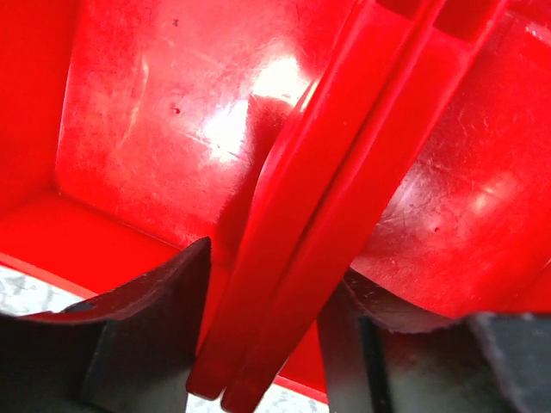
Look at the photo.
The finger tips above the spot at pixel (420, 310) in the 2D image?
Yes.
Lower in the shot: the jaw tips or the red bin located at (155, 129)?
The jaw tips.
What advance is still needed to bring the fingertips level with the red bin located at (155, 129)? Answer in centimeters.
About 3.8cm.
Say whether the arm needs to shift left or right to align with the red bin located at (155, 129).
Left.
